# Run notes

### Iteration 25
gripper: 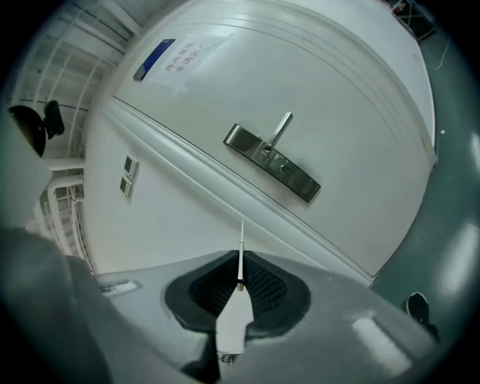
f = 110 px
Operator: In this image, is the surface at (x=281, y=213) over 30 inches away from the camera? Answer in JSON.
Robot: {"estimate": false}
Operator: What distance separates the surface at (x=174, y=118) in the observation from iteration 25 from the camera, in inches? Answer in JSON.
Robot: {"estimate_in": 13.2}
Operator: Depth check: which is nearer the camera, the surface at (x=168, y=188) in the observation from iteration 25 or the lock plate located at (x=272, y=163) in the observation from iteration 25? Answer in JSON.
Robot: {"estimate": "lock plate located at (x=272, y=163) in the observation from iteration 25"}

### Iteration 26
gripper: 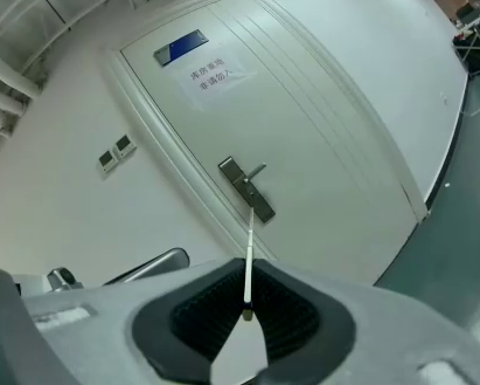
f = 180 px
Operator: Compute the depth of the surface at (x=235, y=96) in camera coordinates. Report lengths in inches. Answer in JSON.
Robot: {"estimate_in": 29.2}
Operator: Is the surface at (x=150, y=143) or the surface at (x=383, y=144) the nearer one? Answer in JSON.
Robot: {"estimate": "surface at (x=150, y=143)"}
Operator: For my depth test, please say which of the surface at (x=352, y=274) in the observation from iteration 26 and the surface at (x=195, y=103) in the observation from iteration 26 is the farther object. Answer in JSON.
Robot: {"estimate": "surface at (x=352, y=274) in the observation from iteration 26"}
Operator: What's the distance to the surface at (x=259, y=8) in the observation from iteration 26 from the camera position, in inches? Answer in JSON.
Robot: {"estimate_in": 28.4}
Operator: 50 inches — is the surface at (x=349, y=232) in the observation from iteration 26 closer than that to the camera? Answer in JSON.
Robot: {"estimate": true}
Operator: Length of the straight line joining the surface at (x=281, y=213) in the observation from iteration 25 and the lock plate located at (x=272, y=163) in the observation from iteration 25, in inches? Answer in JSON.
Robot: {"estimate_in": 6.2}
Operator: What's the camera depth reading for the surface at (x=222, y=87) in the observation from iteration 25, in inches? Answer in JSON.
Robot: {"estimate_in": 11.7}
